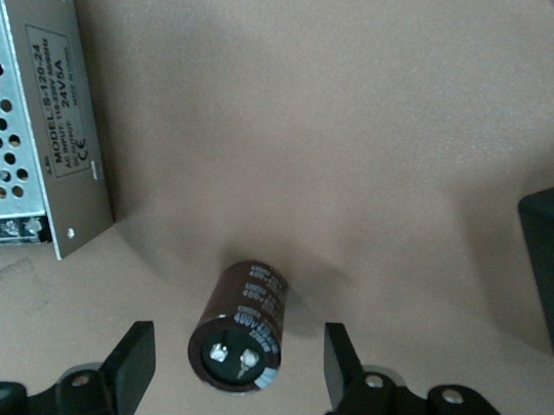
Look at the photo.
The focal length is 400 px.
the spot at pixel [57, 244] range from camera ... 5 inches
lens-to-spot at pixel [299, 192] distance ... 6 inches
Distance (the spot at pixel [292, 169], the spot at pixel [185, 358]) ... 4 inches
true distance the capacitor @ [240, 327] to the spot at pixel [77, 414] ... 2 inches
